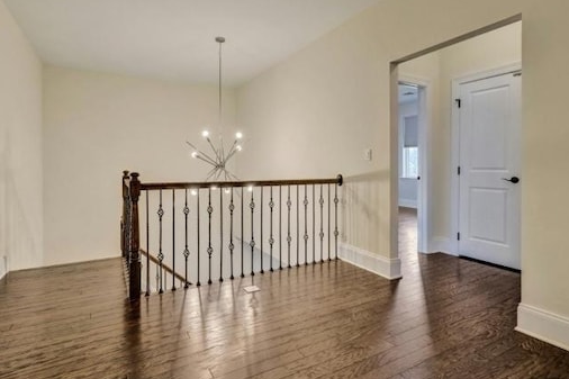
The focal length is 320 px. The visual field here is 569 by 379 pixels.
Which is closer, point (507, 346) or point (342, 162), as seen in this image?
point (507, 346)

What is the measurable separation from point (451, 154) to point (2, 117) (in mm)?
5208

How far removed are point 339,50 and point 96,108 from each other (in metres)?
4.20

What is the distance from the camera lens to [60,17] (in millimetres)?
3419

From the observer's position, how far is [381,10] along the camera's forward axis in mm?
3308

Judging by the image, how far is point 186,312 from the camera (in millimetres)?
2597

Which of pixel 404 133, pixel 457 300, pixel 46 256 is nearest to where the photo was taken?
pixel 457 300

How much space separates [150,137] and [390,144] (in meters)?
4.43

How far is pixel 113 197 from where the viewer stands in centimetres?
560

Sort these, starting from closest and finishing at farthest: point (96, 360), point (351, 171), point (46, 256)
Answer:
point (96, 360), point (351, 171), point (46, 256)

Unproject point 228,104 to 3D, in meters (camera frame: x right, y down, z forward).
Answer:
(-1.18, -1.80, 6.67)

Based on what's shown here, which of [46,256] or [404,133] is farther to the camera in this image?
[404,133]

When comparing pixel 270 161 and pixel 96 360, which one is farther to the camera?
pixel 270 161

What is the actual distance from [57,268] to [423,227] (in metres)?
4.61

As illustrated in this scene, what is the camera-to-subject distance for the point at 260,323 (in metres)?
2.44

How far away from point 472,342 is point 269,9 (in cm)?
344

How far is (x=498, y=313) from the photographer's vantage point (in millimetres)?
2631

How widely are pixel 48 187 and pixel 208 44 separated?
3.48 metres

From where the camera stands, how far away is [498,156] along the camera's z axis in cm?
378

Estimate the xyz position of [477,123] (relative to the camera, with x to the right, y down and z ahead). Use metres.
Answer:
(2.30, -0.81, 3.96)

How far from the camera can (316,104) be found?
4.35 m

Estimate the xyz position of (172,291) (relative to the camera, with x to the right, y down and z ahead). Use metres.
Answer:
(-1.04, 0.94, 3.01)

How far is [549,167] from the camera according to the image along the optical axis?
2.18 meters
